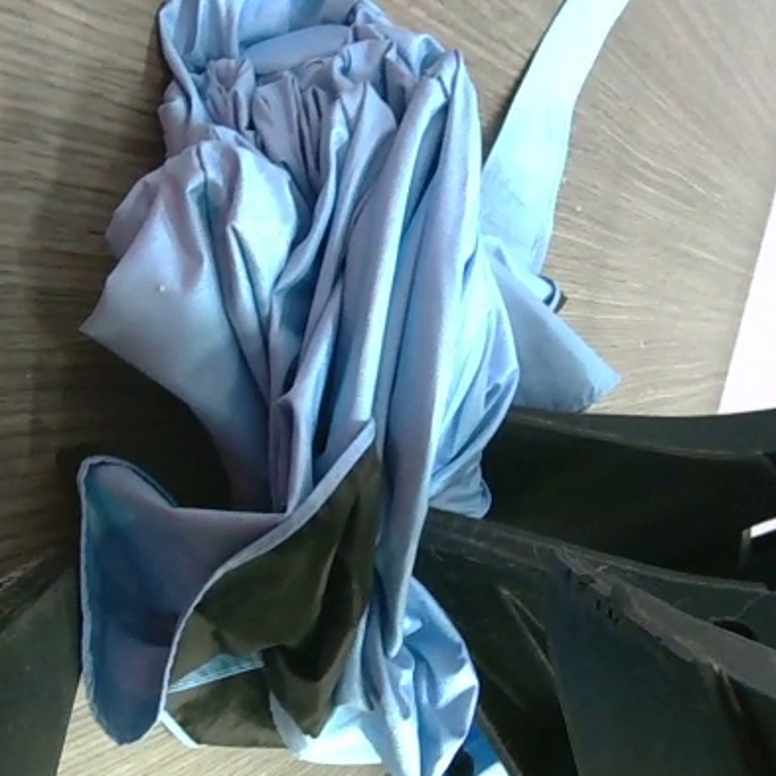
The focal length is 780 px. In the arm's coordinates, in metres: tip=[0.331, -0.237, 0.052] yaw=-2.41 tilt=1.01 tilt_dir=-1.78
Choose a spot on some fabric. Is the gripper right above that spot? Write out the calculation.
Fabric: at (309, 281)
Spot straight below the gripper: (318, 573)
Gap right in the image ≈ 0.002 m
Gap up in the image ≈ 0.055 m
Image right, in the arm's axes = (cos(yaw), sin(yaw)) = (cos(-2.41), sin(-2.41)) = (-0.744, -0.668)
Image up, in the arm's axes = (-sin(yaw), cos(yaw)) = (0.668, -0.744)
Move = gap right · image right + gap up · image up = 0.002 · (-0.744, -0.668) + 0.055 · (0.668, -0.744) = (0.035, -0.042) m
New position = tip + move = (0.331, -0.237) + (0.035, -0.042) = (0.366, -0.279) m
Length of the move = √(0.035² + (-0.042)²) = 0.055 m
Lined up (within 0.02 m)? 0.055 ≥ 0.02, so no
